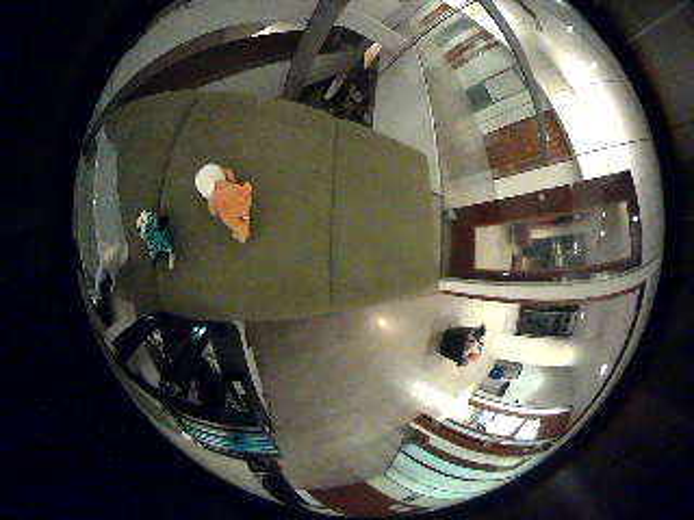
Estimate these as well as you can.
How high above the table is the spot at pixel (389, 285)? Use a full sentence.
Relative to the table, the height of the spot at pixel (389, 285) is 0 mm.
